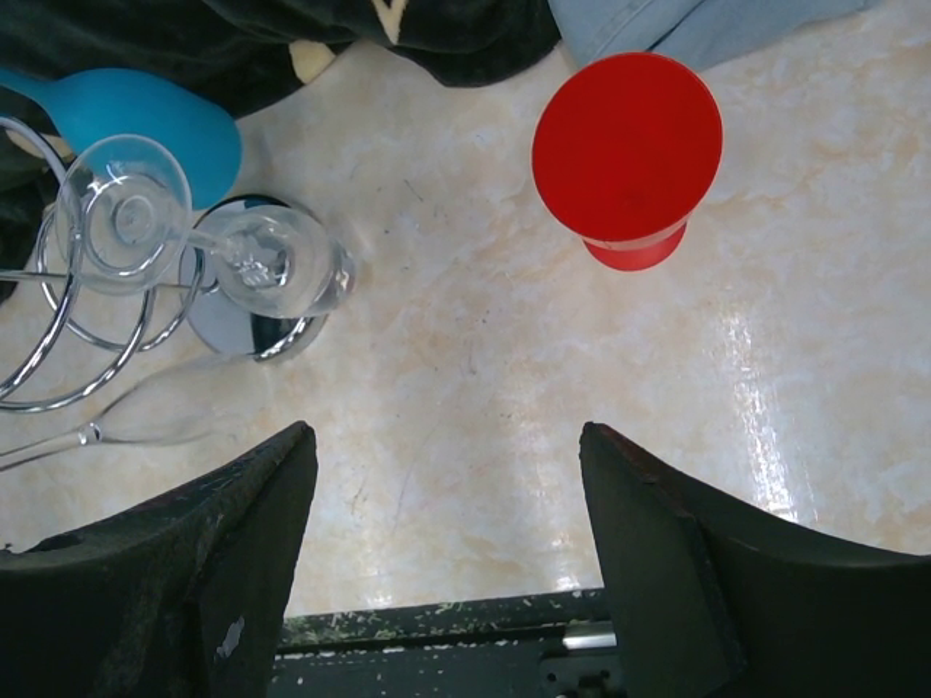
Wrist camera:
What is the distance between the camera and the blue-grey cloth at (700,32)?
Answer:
36.4 cm
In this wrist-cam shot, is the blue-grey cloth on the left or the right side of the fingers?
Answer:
Right
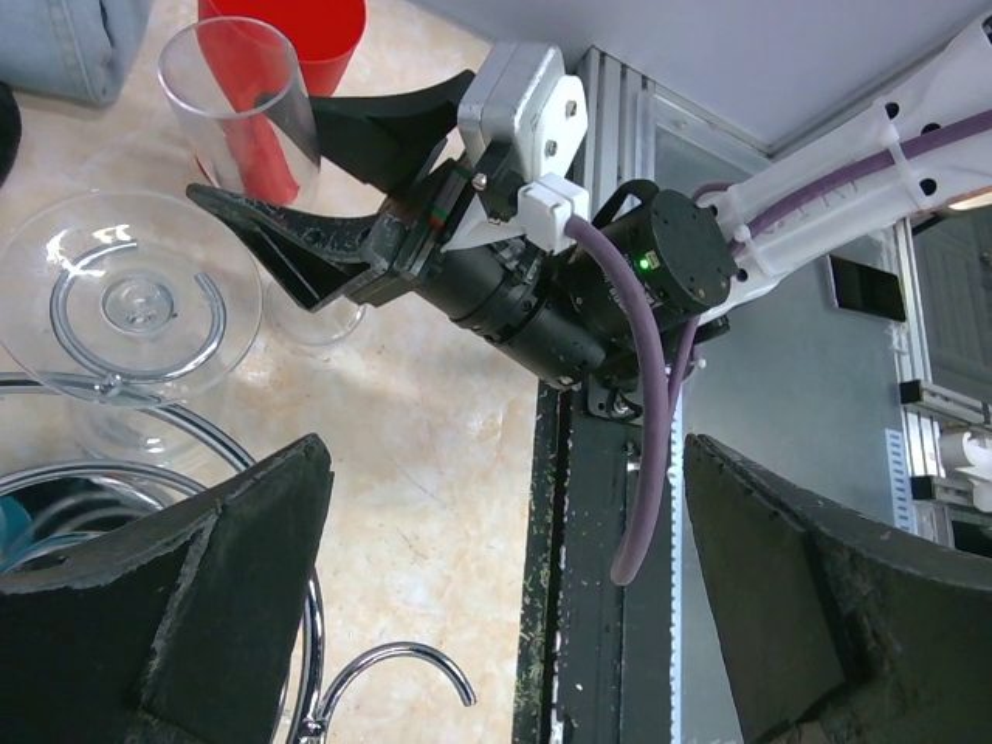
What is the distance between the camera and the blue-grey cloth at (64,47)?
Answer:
36.6 cm
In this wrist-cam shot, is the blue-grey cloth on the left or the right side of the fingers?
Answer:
Left
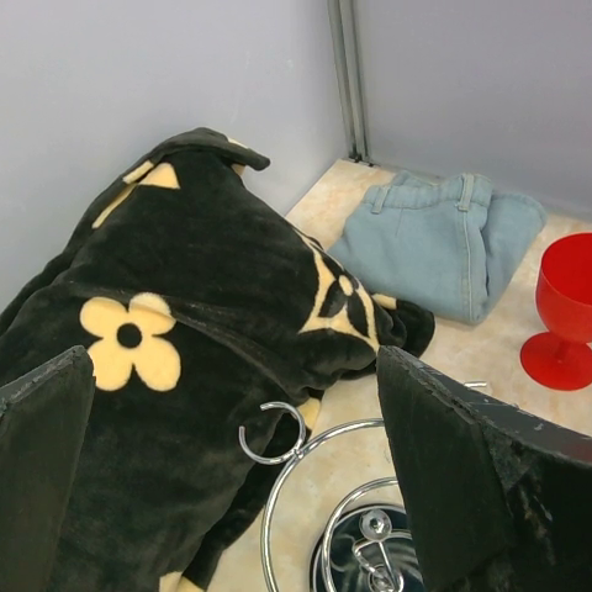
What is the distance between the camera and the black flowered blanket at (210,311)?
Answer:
45.1 cm
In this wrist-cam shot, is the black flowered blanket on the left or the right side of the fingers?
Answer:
Left
